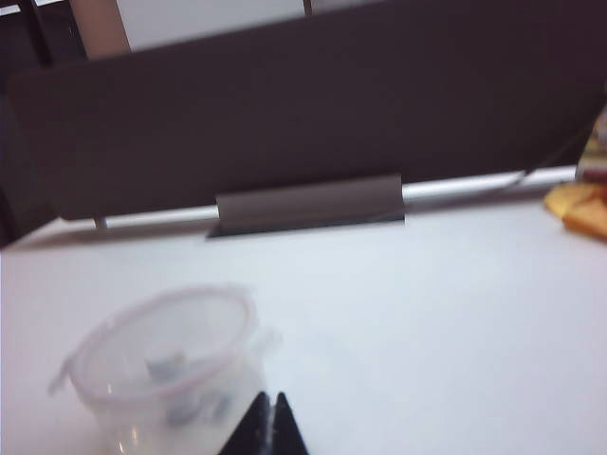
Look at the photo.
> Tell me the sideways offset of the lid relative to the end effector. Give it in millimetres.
Left: 136 millimeters
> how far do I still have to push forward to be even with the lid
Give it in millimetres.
Approximately 230 millimeters
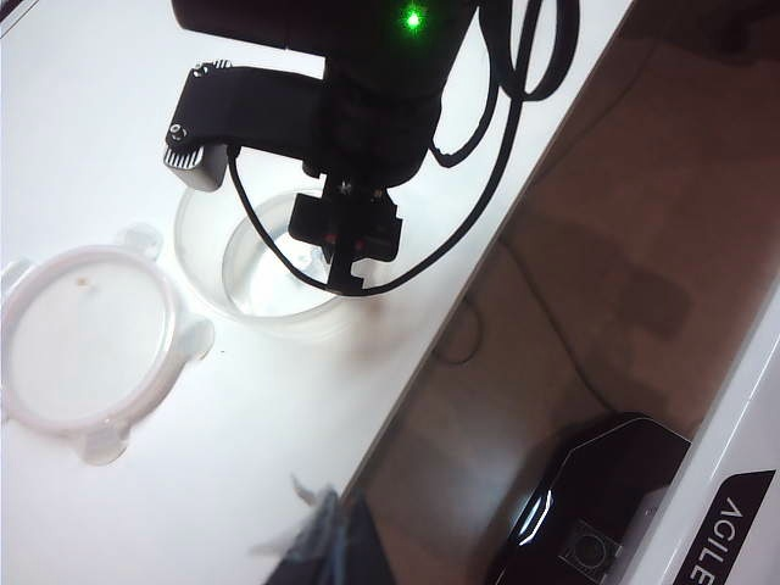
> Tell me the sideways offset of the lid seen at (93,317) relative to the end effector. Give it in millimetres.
Left: 250 millimeters
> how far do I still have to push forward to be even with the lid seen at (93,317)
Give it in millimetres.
Approximately 330 millimeters
